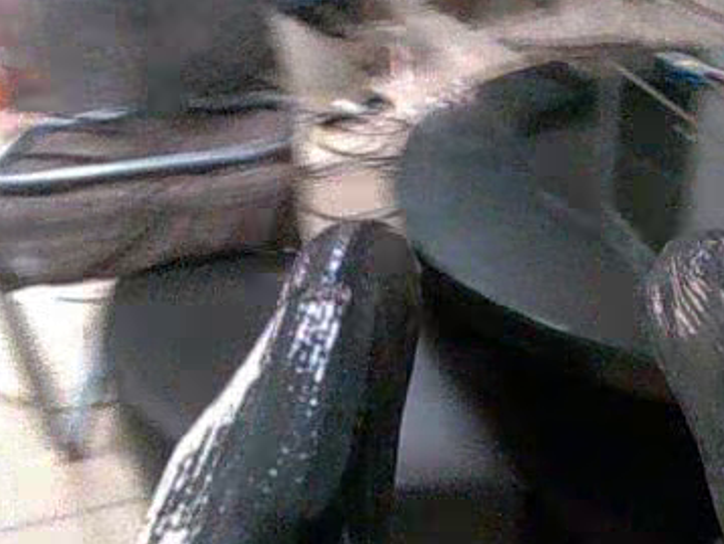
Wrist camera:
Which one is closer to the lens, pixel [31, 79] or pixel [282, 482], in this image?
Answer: pixel [282, 482]
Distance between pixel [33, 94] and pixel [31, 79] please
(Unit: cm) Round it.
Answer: 2 cm
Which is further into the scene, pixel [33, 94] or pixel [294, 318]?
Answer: pixel [33, 94]
